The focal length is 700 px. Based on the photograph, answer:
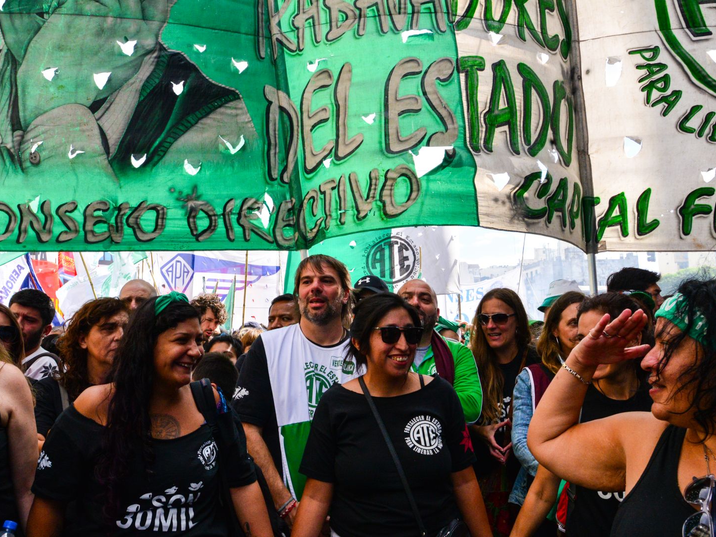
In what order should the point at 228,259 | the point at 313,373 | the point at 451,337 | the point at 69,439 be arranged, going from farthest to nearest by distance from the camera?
the point at 228,259 > the point at 451,337 > the point at 313,373 > the point at 69,439

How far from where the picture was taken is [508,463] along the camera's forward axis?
3.62 metres

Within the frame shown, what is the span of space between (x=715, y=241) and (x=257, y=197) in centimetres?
393

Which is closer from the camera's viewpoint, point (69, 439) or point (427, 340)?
point (69, 439)

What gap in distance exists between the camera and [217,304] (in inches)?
253

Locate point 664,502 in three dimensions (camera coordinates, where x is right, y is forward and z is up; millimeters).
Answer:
(696, 1603, -532)

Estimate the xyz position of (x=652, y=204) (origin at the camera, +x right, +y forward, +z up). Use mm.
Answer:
(2554, 6127, 555)

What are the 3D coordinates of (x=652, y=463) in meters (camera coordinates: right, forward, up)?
(0.70, 1.68, -0.47)

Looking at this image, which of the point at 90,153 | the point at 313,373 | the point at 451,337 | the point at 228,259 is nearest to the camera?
the point at 313,373

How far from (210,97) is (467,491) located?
14.1ft

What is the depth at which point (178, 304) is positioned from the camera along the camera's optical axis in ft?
8.23

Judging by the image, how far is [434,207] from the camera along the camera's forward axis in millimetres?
5647

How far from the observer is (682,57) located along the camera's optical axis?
20.5 ft

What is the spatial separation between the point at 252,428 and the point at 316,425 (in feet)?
1.70

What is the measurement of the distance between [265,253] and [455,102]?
30.2ft

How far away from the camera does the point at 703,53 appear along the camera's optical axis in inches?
246

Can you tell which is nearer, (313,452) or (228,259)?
(313,452)

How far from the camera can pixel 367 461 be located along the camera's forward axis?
8.49ft

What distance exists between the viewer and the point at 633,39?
6.35 meters

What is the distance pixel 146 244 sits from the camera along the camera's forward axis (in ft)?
18.3

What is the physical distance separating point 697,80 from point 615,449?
17.6 ft

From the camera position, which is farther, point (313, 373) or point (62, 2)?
point (62, 2)

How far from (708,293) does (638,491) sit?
1.62 ft
